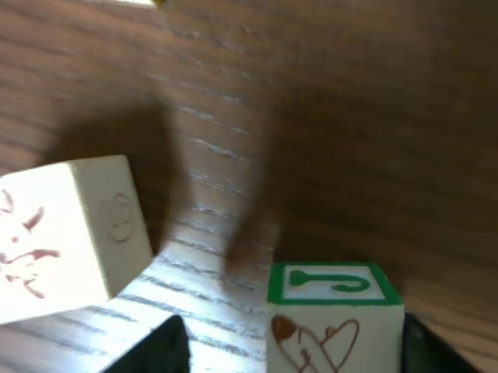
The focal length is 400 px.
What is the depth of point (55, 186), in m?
0.081
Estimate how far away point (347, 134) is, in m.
0.108
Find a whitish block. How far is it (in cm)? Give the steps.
Pixel: (45, 227)
Endpoints: (30, 170), (62, 310)
Size in the image = sqrt((62 - 30)^2 + (310 - 170)^2) = 144 px
Real size: about 3.0 cm
Distance from the camera = focal length * real size / size in the image = 400 * 3.0 / 144 = 8.3 cm
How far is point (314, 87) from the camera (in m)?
0.107
